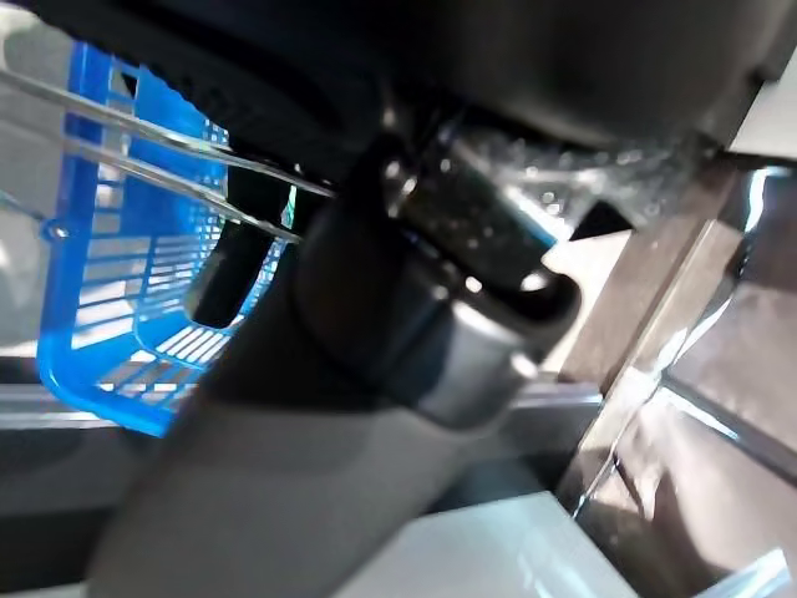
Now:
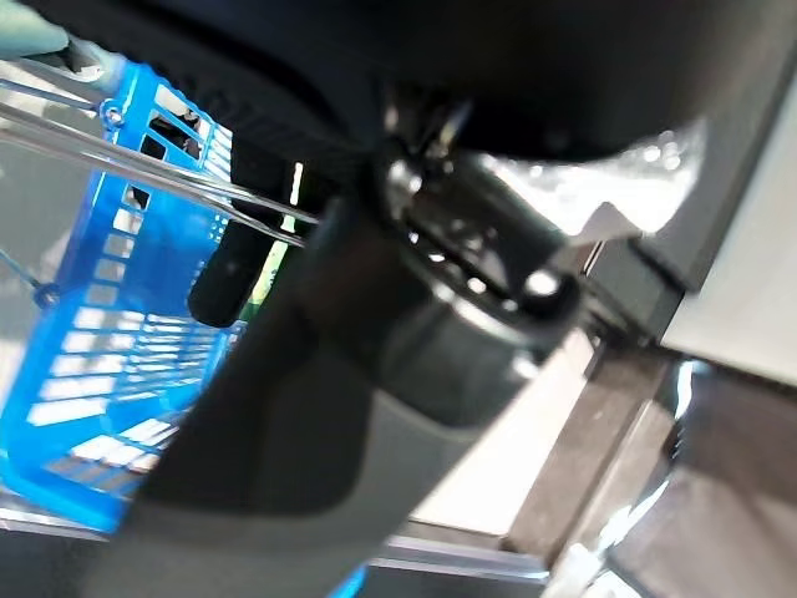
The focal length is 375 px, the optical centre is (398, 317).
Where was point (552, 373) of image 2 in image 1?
hidden
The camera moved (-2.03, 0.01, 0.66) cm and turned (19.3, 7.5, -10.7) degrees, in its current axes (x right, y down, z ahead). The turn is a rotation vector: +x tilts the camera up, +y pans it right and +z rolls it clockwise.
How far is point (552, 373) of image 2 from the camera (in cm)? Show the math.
Same point in image 1: hidden, so can't triangulate
Estimated depth: about 88.0 cm
